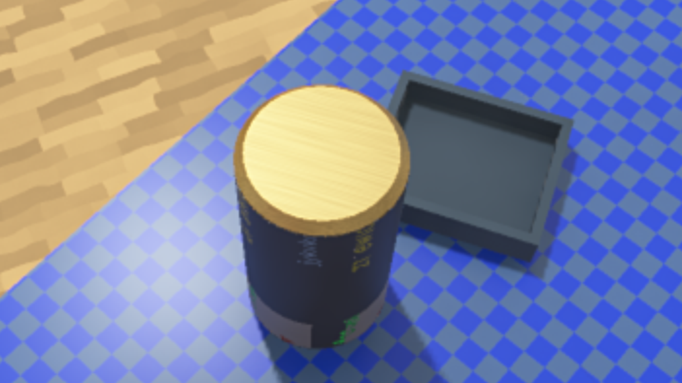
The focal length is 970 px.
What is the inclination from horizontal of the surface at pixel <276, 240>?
~90 deg
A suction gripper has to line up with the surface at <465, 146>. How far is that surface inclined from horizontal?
~0 deg
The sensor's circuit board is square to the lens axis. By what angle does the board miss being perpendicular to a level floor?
~60 deg
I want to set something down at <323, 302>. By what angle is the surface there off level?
~90 deg
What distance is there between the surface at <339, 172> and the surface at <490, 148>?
~17 cm
